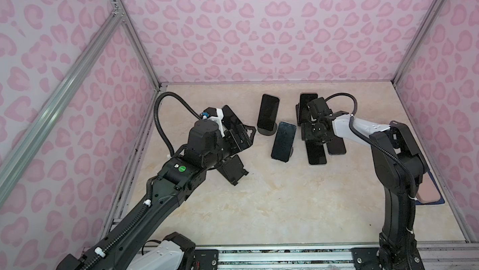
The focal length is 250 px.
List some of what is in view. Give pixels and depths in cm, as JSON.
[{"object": "back middle green phone", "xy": [269, 105], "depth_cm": 96.8}, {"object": "aluminium diagonal frame bar", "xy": [116, 21], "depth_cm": 88.3}, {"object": "black folding stand", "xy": [298, 122], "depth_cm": 107.4}, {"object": "round stand", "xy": [265, 131], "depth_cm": 103.5}, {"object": "centre green phone on stand", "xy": [285, 135], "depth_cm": 94.0}]
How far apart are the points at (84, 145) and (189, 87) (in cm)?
52.1
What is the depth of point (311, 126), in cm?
94.5
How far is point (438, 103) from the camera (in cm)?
99.8
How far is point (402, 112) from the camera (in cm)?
112.7
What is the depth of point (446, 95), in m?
0.96
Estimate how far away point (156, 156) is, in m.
0.99
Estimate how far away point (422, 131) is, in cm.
109.4
